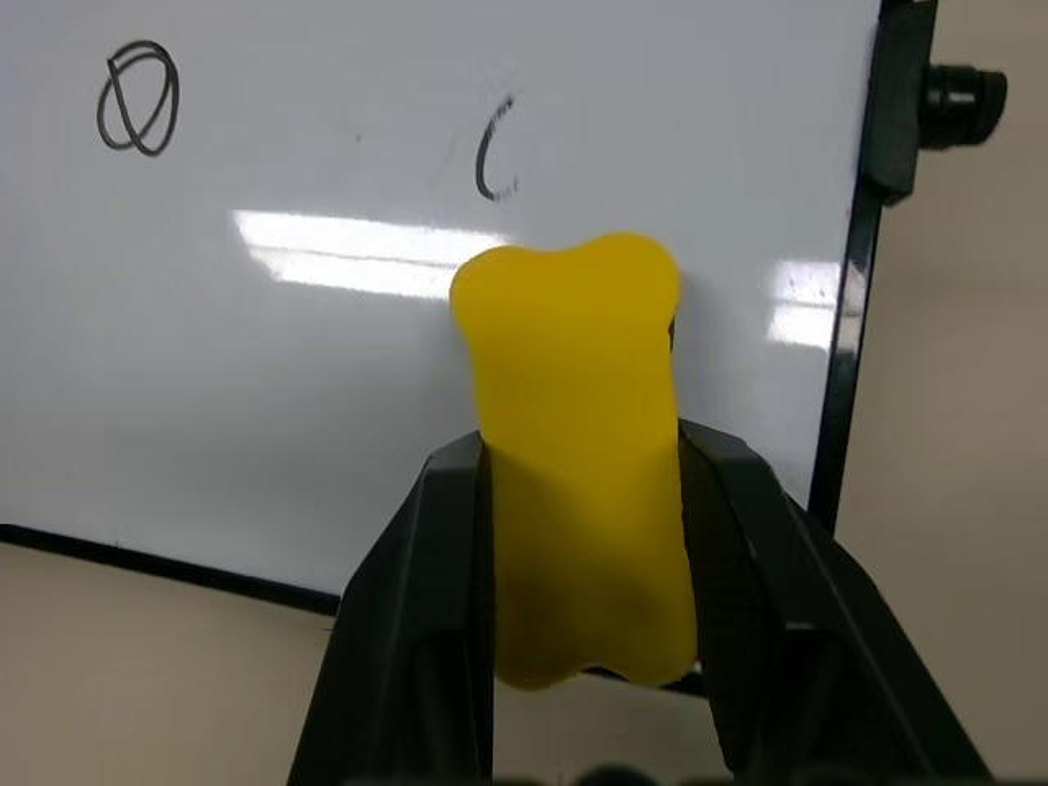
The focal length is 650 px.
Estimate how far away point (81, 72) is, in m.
0.134
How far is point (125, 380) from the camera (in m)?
0.133
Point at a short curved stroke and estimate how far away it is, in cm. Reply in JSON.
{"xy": [482, 158], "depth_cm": 12.0}
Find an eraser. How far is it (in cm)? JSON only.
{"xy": [577, 475], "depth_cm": 9.1}
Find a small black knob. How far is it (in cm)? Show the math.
Location: (966, 85)
Endpoints: (921, 106), (1003, 111)
Size in the image = √((1003 - 921)² + (111 - 106)²) = 82 px
True size ≈ 1.3 cm
Distance = focal length · true size / size in the image = 650 · 1.3 / 82 = 10.3 cm
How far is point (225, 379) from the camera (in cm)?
12.8
